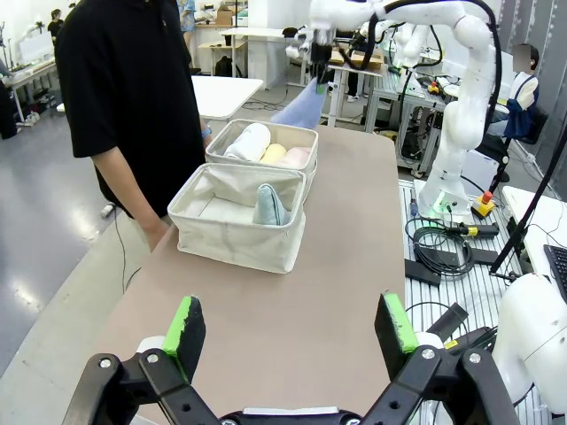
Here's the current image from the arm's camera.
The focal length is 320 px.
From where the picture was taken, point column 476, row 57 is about 72.7 cm away.
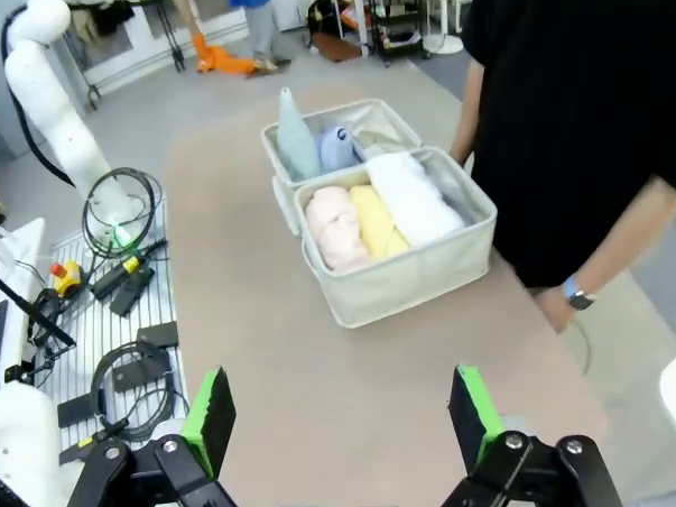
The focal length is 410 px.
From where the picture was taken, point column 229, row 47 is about 380.0 cm away.
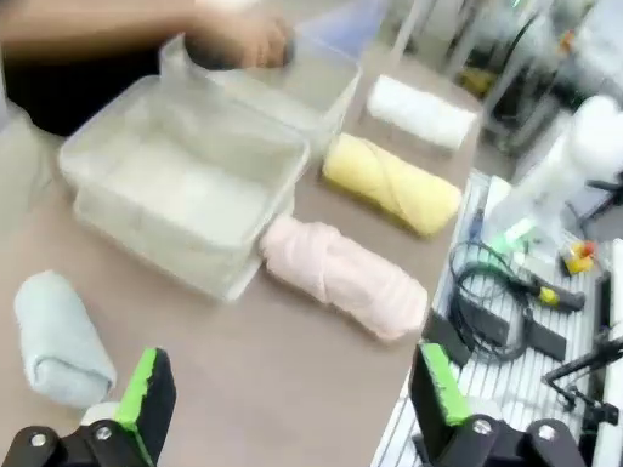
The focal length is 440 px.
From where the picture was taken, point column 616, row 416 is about 73.8 cm away.
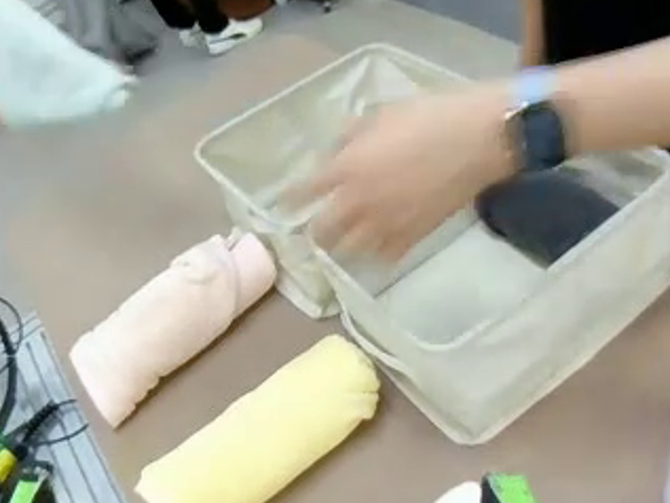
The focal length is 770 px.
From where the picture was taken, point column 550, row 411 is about 64.6 cm away.
